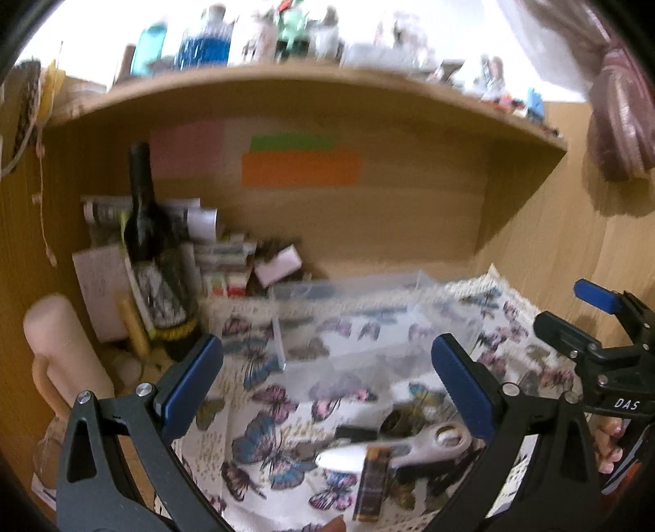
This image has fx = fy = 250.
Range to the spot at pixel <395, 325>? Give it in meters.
0.396 m
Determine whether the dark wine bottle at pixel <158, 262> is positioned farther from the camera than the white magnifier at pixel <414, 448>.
yep
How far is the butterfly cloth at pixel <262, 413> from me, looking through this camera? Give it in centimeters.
23.4 cm
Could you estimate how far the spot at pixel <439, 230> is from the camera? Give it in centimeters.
51.0 cm
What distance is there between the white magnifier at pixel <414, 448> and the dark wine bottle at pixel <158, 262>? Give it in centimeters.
32.8 cm
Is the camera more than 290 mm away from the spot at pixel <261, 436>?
nope
